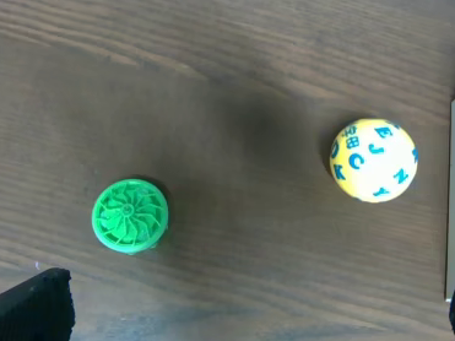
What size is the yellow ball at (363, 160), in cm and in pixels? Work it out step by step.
Physical size ~ 6.3 cm
Endpoints: (330, 160), (417, 160)
Apparent size = 417 - 330 = 87 px
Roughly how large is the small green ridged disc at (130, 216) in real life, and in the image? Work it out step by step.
Physical size ~ 5.1 cm
Endpoints: (92, 216), (167, 216)
Apparent size = 167 - 92 = 75 px
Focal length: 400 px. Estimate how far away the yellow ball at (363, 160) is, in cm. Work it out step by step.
Distance from the camera = focal length * physical size / apparent size = 400 * 6.3 / 87 = 29.0 cm
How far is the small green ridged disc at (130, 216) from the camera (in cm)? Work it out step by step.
Distance from the camera = focal length * physical size / apparent size = 400 * 5.1 / 75 = 27.2 cm
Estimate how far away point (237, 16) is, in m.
0.384
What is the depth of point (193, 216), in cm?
30.9
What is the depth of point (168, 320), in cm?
28.0
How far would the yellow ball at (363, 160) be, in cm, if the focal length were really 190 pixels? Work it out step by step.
Distance from the camera = focal length * physical size / apparent size = 190 * 6.3 / 87 = 13.8 cm
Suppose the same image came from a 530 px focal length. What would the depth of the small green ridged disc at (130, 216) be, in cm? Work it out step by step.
Distance from the camera = focal length * physical size / apparent size = 530 * 5.1 / 75 = 36.0 cm
